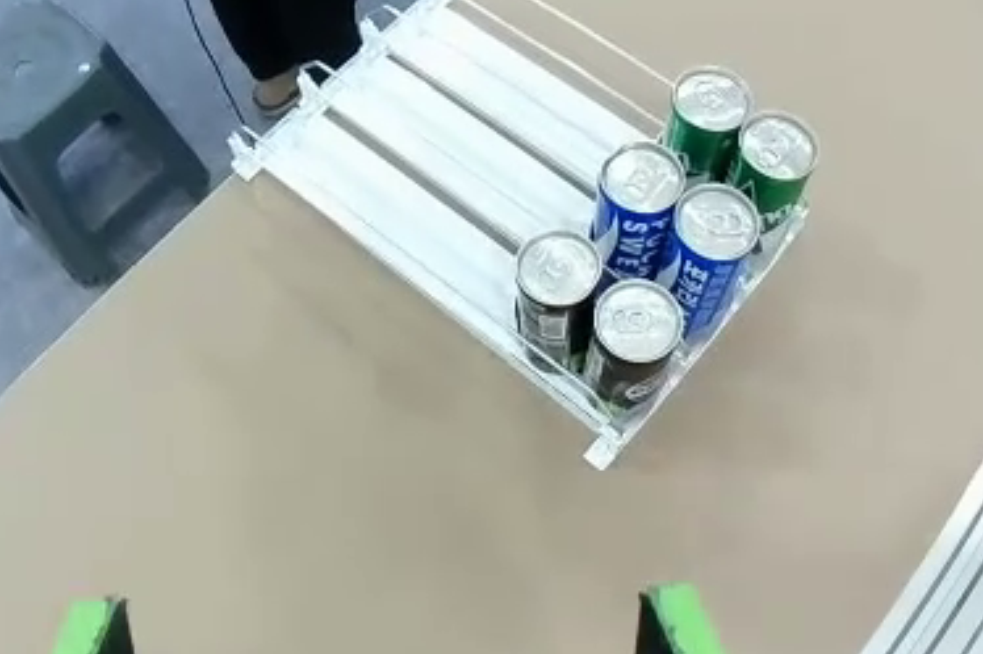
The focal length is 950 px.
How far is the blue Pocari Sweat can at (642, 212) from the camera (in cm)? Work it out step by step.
Real size ≈ 4.6 cm
Opposite edges: (598, 200), (672, 220)
Apparent size = √((672 - 598)² + (220 - 200)²) = 77 px
Depth = focal length · real size / apparent size = 950 · 4.6 / 77 = 56.8 cm
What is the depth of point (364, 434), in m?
0.658
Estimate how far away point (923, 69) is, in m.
0.720
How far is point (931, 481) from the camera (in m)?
0.587
